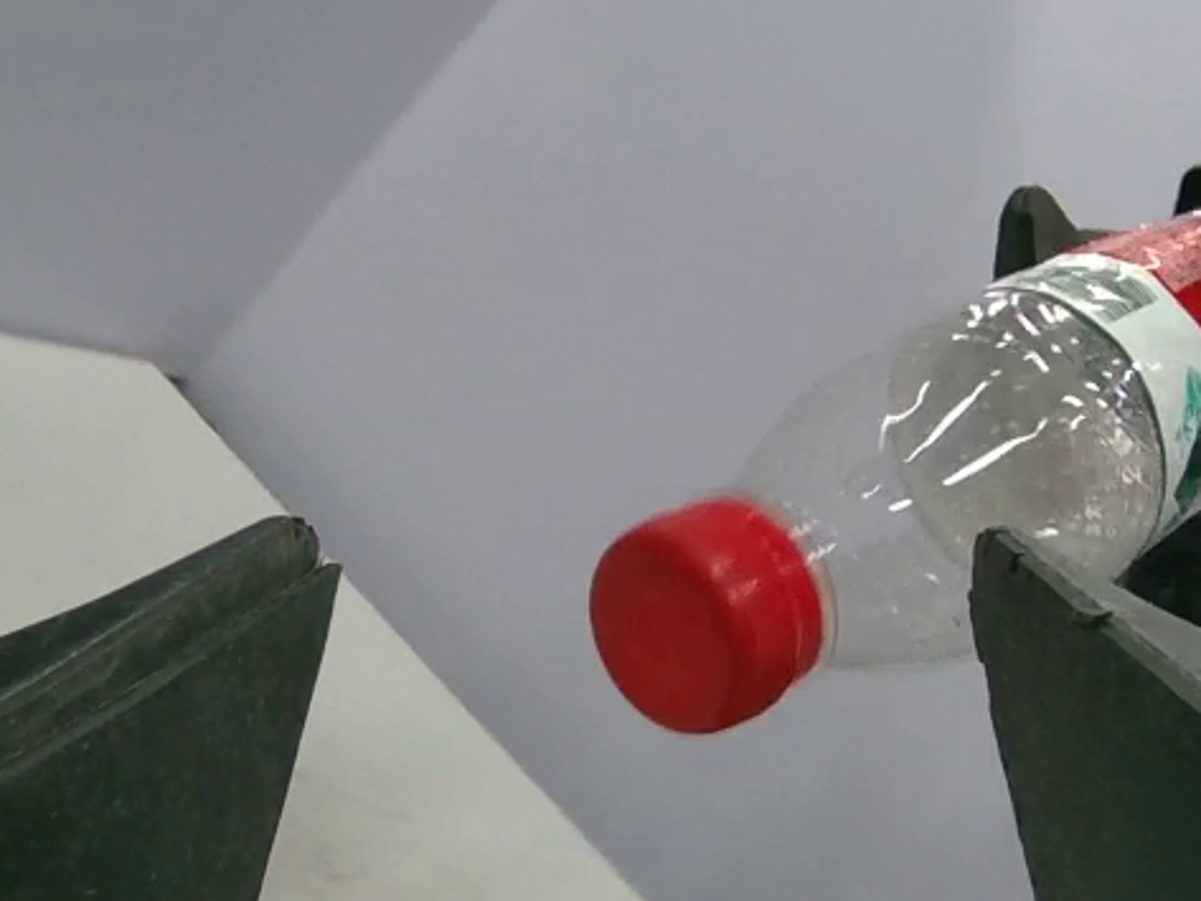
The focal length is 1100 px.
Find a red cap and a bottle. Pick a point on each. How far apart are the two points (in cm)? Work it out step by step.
Red cap: pixel (704, 592), depth ≈ 15.3 cm
Bottle: pixel (1039, 417), depth ≈ 19.2 cm
Gap in the image plane ≈ 6.4 cm
Depth gap = 19.2 − 15.3 = 3.9 cm
Straight-line distance = √(gap in the image plane² + depth gap²) = √(6.4² + 3.9²) = 7.5 cm
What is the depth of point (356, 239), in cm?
98.3
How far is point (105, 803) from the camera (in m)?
0.093
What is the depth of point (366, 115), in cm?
94.2
